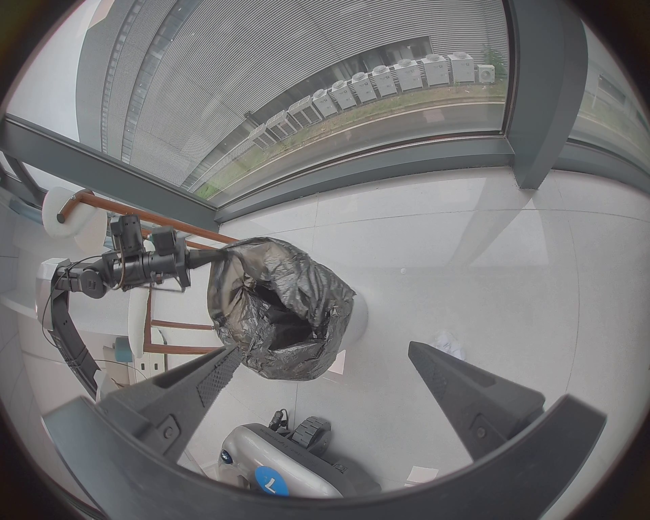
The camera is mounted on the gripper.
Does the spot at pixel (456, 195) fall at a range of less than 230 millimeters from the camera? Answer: no
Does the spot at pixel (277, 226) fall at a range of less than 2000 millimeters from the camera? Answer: yes
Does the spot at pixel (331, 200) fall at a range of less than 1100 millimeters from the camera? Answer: yes
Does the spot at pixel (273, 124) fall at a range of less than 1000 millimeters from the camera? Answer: yes
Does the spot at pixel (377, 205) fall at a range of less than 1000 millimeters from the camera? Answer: yes
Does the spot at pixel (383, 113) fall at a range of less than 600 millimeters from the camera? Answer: yes
